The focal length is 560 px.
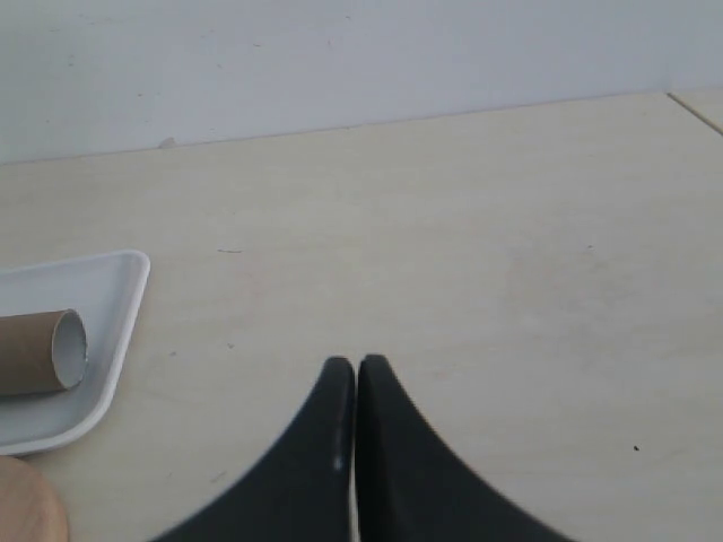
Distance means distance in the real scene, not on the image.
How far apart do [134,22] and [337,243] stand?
0.34 m

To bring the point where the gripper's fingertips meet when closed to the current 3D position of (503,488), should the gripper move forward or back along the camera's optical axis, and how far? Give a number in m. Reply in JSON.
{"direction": "forward", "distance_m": 0.157}

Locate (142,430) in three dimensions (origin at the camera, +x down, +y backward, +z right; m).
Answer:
(0.108, -0.331, -0.128)

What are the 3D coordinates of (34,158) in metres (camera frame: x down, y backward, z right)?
(-0.109, -0.685, -0.396)

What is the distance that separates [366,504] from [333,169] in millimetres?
508

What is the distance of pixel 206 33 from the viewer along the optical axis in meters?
0.60

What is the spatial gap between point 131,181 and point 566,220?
1.473ft

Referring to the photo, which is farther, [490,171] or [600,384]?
[490,171]

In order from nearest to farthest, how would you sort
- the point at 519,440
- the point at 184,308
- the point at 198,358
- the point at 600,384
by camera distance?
1. the point at 519,440
2. the point at 600,384
3. the point at 198,358
4. the point at 184,308

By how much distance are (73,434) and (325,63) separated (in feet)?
1.49

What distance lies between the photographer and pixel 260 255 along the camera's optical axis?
18.39 inches

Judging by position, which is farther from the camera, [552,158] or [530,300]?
[552,158]

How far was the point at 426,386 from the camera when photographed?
334 mm

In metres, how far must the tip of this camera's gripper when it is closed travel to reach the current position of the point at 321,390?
0.02

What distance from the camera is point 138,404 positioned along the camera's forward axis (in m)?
0.35

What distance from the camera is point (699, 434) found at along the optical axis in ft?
0.95

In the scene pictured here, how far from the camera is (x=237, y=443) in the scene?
31.6cm

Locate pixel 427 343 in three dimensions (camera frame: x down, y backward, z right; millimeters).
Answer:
(62, -363, 44)

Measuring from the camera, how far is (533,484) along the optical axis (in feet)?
0.91

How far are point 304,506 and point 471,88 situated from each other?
25.04 inches

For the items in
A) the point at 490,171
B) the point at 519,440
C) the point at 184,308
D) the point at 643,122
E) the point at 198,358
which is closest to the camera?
the point at 519,440

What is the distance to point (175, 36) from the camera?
0.60m

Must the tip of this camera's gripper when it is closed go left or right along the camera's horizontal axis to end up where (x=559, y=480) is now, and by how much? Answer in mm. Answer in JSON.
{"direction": "right", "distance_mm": 100}

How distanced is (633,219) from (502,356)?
0.623 ft

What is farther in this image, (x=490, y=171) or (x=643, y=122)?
(x=643, y=122)

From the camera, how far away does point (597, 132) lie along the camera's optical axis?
58.2 centimetres

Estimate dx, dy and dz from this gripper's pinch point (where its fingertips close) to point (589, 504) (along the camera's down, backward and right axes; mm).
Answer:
(90, -146, 109)
